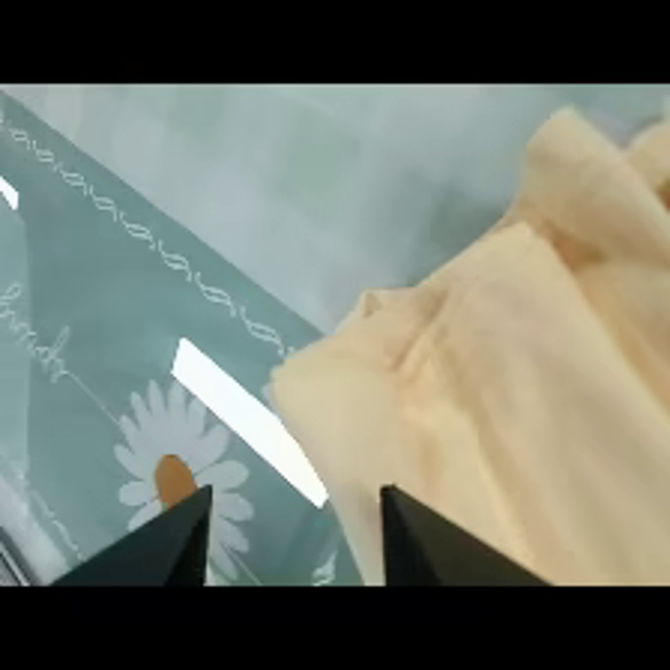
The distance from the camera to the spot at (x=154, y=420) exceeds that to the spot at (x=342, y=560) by 9.2 cm.
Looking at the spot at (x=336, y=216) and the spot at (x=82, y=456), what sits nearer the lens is the spot at (x=336, y=216).
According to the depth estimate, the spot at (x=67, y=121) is 43.4 cm from the camera.
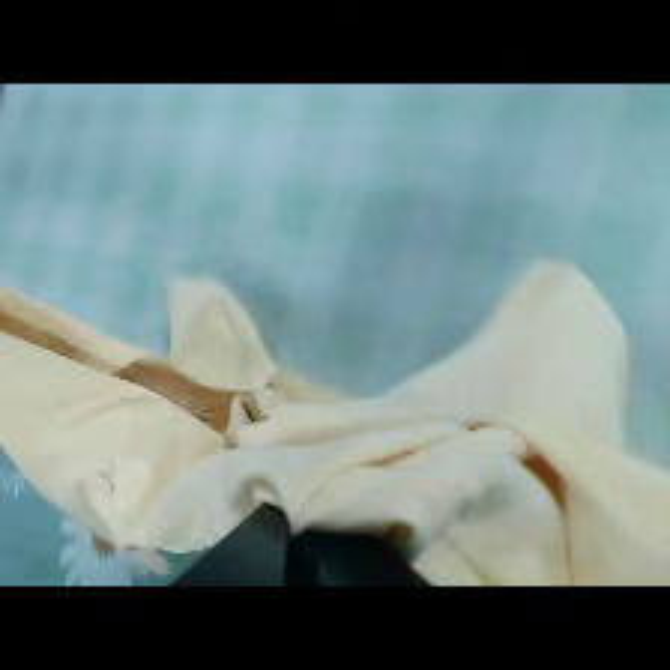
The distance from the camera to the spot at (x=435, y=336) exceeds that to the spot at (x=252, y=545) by 30.0 cm.
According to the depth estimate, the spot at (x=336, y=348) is 48.8 cm from the camera.
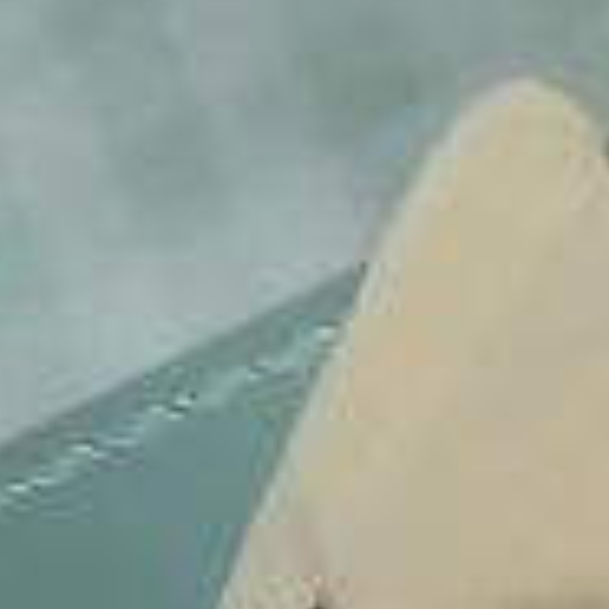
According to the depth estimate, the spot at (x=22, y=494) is 59.0 cm from the camera.
